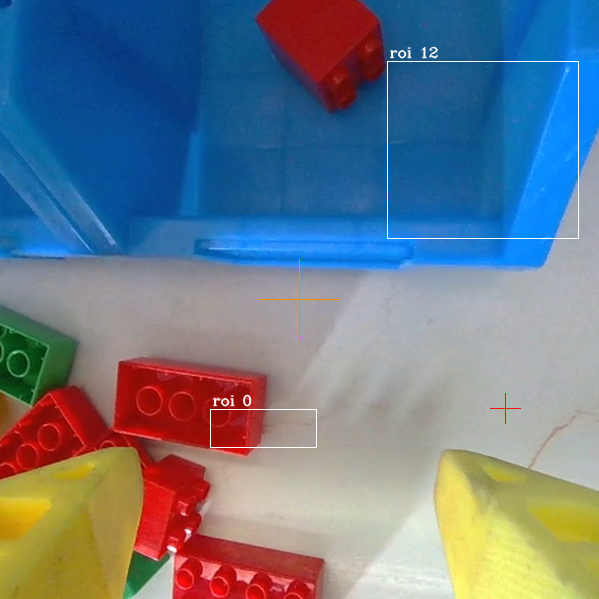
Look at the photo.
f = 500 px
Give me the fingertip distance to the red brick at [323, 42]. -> 15.8 centimetres
